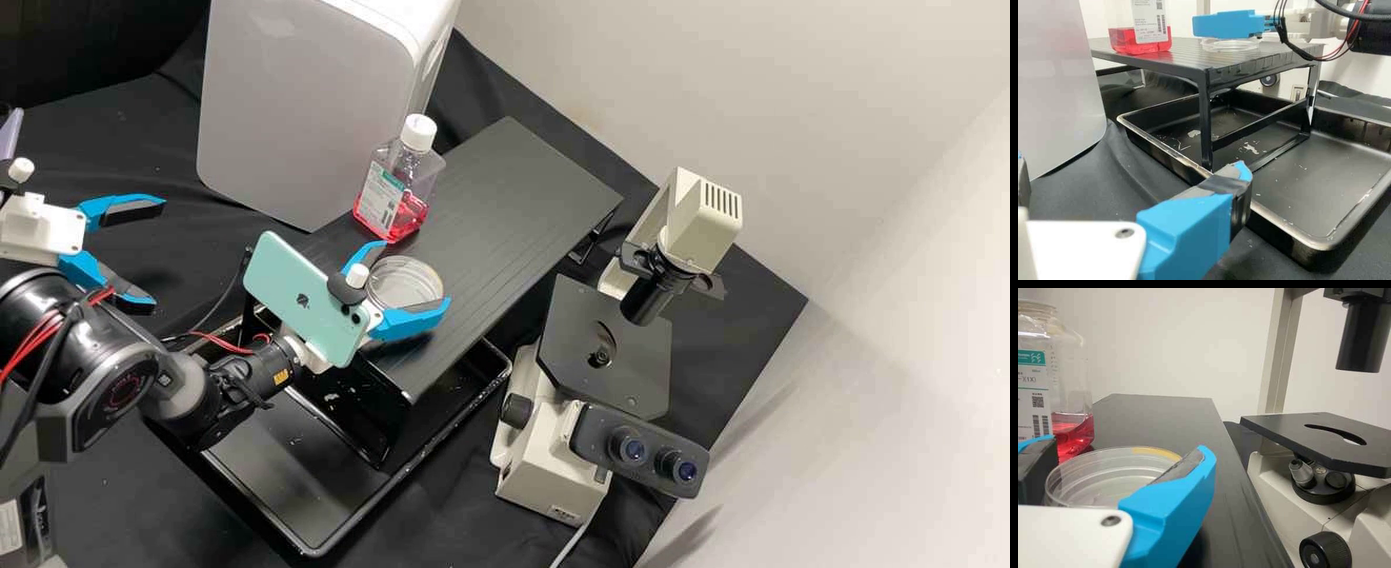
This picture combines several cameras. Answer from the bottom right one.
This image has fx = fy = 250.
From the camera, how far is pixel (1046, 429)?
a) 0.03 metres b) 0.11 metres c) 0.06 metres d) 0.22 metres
d
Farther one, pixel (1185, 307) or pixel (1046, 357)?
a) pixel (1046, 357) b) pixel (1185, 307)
b
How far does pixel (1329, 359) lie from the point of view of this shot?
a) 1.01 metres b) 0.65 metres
a
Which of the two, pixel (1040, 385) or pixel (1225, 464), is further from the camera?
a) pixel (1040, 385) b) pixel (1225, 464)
b
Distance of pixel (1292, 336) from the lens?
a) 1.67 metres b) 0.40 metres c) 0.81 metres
b
